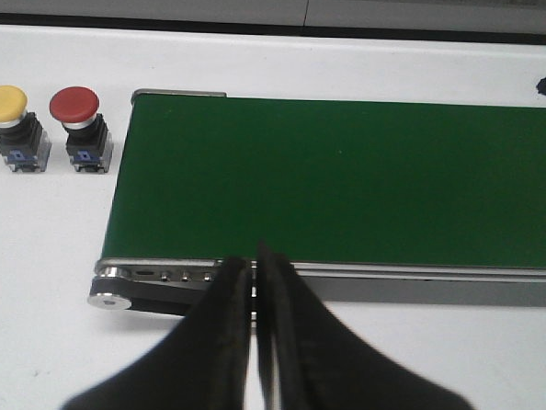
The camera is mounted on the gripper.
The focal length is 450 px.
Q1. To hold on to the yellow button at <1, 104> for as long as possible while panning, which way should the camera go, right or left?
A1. left

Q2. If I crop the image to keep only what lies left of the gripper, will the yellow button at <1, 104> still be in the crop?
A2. yes

